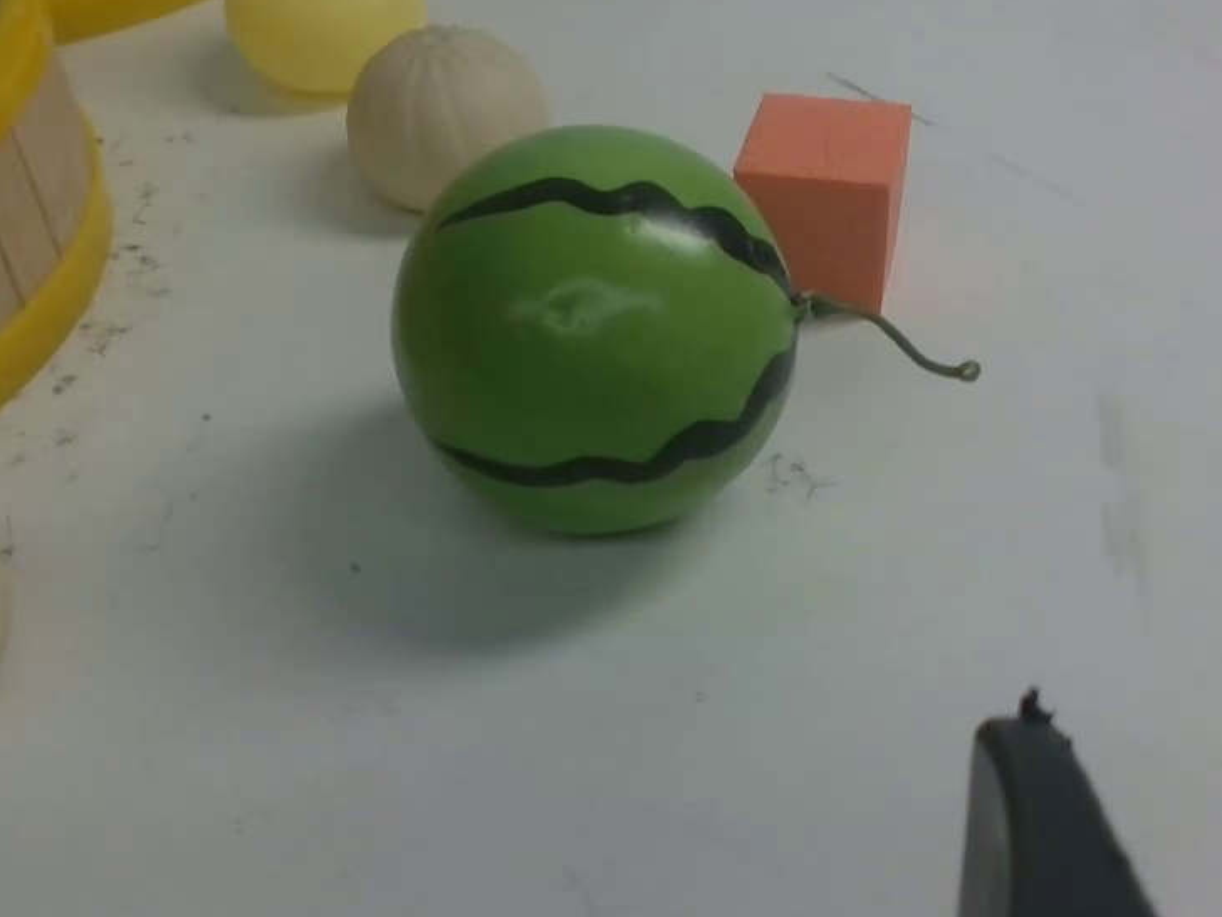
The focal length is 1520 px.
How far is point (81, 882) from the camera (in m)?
0.250
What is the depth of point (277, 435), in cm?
32.5
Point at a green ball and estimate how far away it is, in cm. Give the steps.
Location: (595, 326)
Edge pixels: (465, 168), (724, 484)
Span in pixels = √((724 - 465)² + (484 - 168)²) = 409 px
True span ≈ 7.2 cm
Depth = focal length · true span / span in pixels = 1520 · 7.2 / 409 = 26.8 cm
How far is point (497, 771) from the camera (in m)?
0.259
